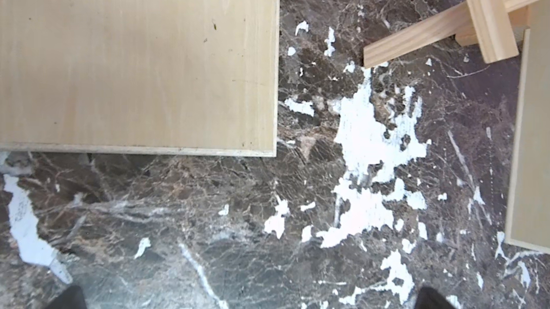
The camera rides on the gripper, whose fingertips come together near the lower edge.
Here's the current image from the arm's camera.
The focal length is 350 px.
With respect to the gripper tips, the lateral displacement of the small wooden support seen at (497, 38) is 130 mm to the right.
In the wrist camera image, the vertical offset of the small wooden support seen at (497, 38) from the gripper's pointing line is 38 mm up.
